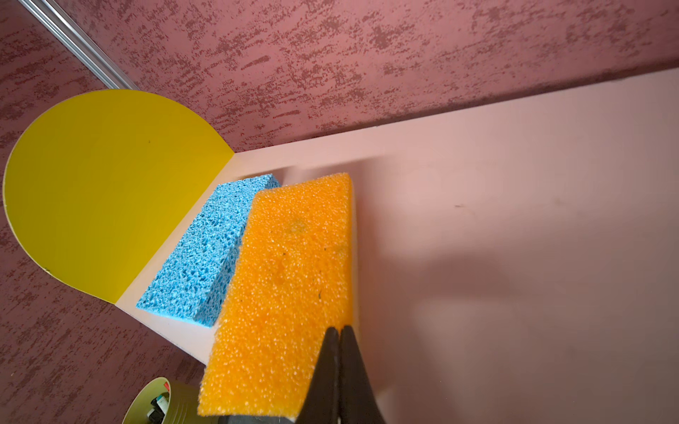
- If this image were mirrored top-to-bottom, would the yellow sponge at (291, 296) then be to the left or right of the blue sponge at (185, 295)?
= right
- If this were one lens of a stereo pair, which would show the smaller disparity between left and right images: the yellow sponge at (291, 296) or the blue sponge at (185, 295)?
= the blue sponge
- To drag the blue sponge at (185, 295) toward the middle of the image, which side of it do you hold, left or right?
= right
